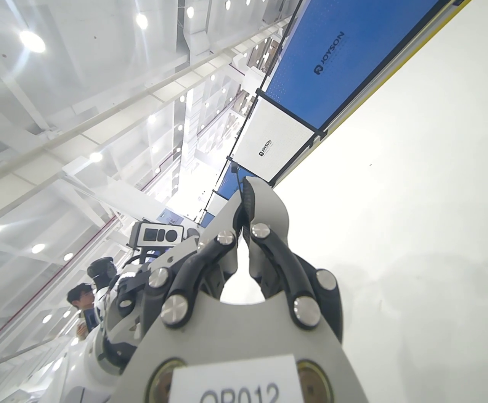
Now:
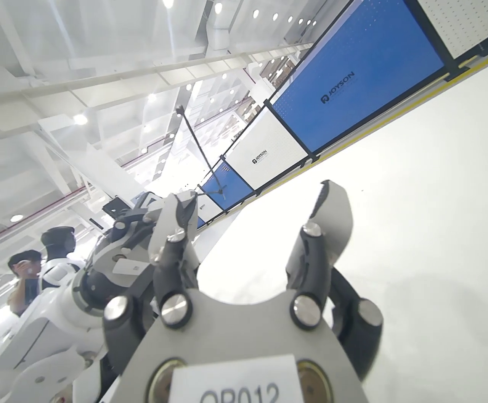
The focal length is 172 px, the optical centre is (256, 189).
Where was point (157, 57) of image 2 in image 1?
[146, 79]
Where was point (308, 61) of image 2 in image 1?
[291, 35]
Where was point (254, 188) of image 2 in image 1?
[268, 180]
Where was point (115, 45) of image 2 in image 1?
[106, 79]
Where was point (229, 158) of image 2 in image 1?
[236, 157]
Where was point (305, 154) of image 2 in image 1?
[312, 132]
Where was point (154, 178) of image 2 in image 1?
[173, 193]
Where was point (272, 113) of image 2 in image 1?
[267, 101]
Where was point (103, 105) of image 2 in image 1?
[111, 139]
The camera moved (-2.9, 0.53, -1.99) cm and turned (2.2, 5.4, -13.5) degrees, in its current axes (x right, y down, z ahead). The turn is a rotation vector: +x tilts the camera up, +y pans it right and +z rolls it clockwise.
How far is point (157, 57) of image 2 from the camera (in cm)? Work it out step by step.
In image 1: (146, 79)
Lens distortion: small
With the camera's turn undone = (146, 79) rotated by (-2.2, -5.4, 13.5) degrees = (155, 57)
Shift in x = 155 − 157 = -2 px, too small to triangulate
Depth by eye ≈ 356.3 cm
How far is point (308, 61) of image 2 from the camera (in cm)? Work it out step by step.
In image 1: (291, 35)
Lens distortion: small
With the camera's turn undone = (291, 35) rotated by (-2.2, -5.4, 13.5) degrees = (306, 60)
Shift in x = 306 − 308 = -2 px, too small to triangulate
Depth by eye ≈ 163.6 cm
